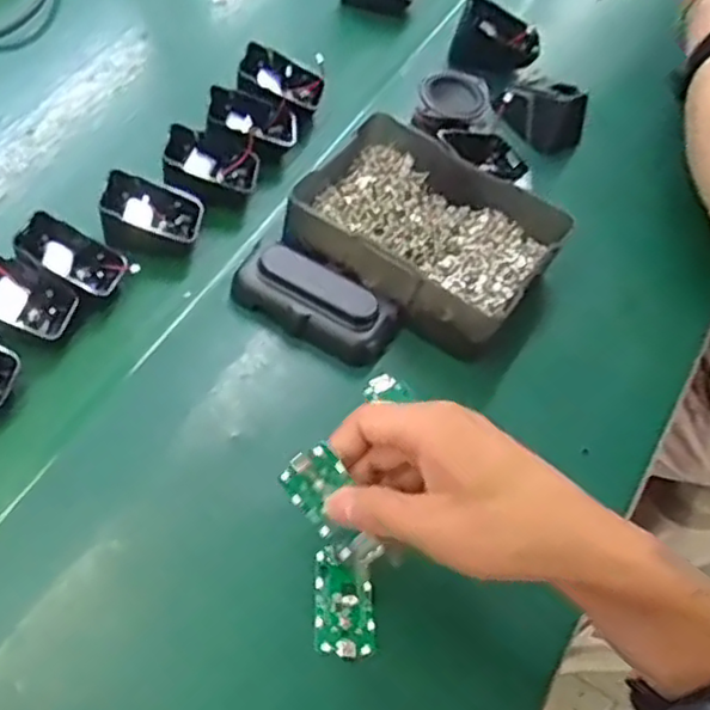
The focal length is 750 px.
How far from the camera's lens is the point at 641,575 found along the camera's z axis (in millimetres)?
333

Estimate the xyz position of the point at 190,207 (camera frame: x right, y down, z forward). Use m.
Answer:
(-0.120, -0.101, 0.543)

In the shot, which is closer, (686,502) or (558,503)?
(558,503)

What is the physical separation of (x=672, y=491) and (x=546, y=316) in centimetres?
34.9

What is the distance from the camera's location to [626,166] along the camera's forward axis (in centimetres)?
81.1

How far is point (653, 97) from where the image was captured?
81.1 cm

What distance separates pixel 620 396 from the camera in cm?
56.0

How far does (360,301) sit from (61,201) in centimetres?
22.3

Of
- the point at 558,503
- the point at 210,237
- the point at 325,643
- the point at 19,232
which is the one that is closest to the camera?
the point at 558,503

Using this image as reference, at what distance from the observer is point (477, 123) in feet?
2.07

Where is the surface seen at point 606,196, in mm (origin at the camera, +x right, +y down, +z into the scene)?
(221, -136, 808)

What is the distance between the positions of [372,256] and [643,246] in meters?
0.38

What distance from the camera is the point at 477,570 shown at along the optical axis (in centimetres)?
33.6

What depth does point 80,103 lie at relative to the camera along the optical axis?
2.016 ft

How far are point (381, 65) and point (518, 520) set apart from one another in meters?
0.58

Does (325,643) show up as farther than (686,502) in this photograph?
No

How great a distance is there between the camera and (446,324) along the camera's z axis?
0.51 metres

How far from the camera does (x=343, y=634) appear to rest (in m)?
0.39

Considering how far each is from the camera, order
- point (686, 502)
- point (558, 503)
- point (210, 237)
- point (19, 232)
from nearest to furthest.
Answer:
point (558, 503)
point (19, 232)
point (210, 237)
point (686, 502)

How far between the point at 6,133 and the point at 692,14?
548 millimetres

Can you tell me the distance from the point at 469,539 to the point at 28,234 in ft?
1.09

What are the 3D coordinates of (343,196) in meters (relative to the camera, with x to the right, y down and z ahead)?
(-0.015, -0.106, 0.564)
